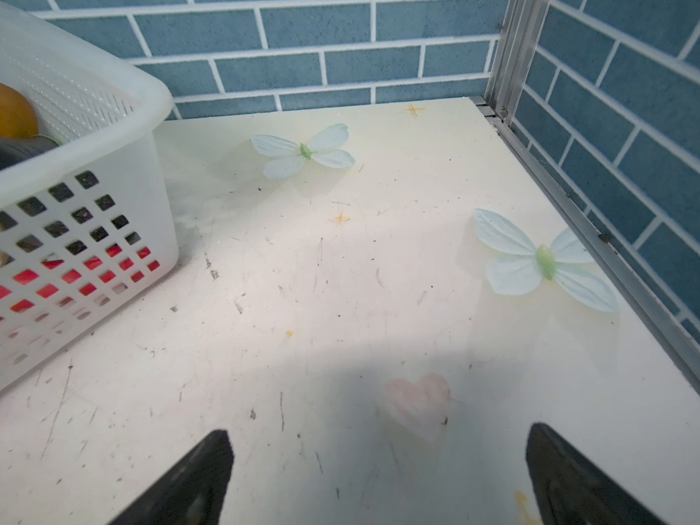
how far left right up down to get on the white perforated basket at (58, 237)
Tell me briefly.
Correction is 146 mm left and 36 mm up.

What is the projected distance from the fingertips to the white perforated basket along the approach direction? Tell me briefly.
Approximately 73 mm.

